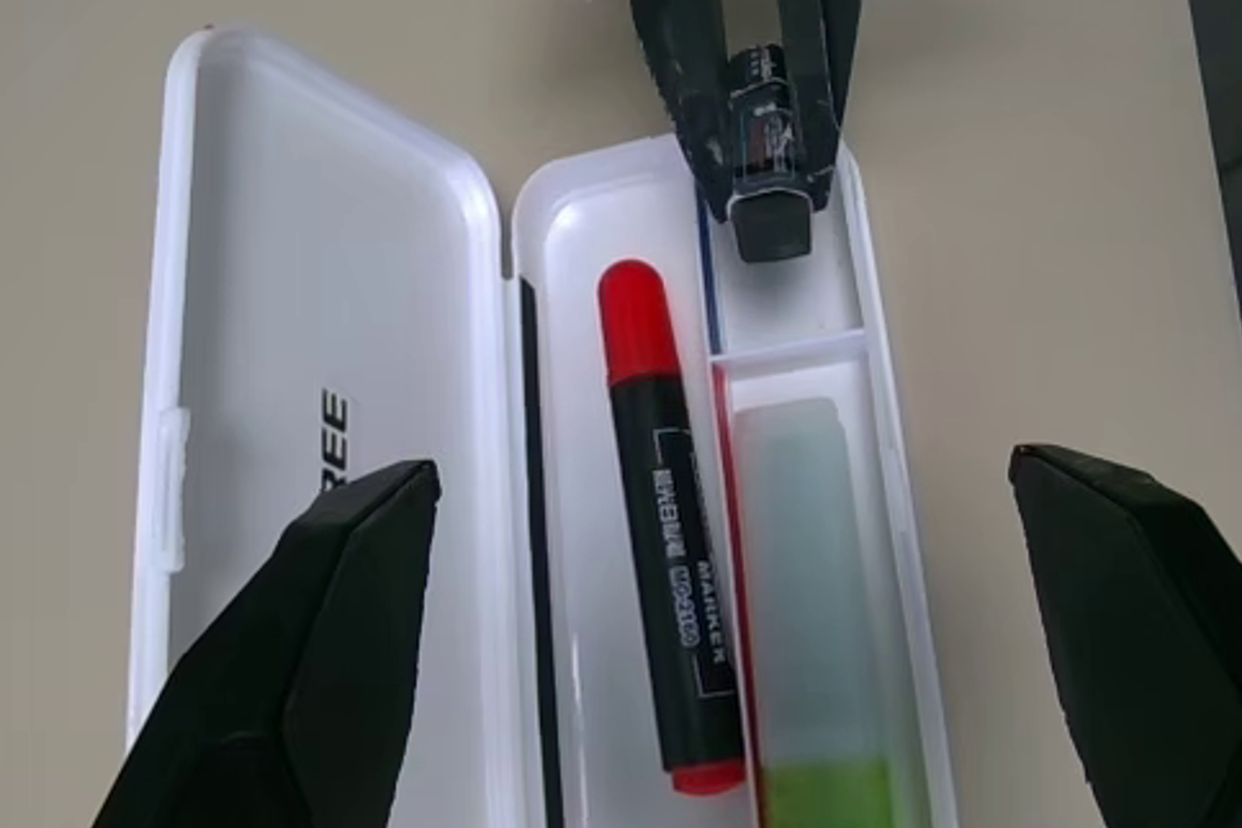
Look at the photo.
Question: Looking at the picture, what's the actual width of the red-and-black marker? I need it in cm.
Answer: 1.7 centimeters.

Question: longest dimension the red-and-black marker
I need it in cm.
Answer: 12.4 centimeters.

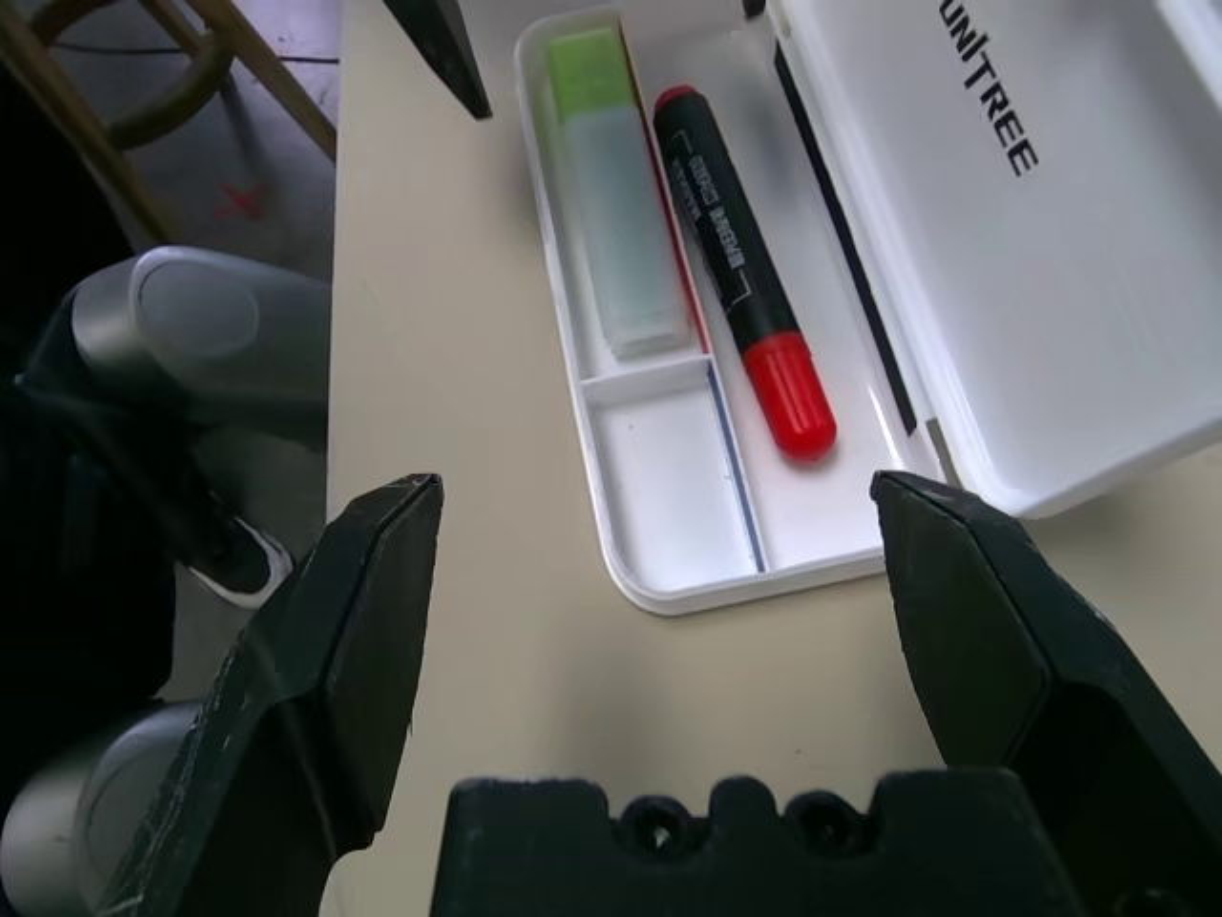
Question: Looking at the picture, what's the actual width of the marker at pixel 711,199? I need it in cm.
Answer: 1.6 centimeters.

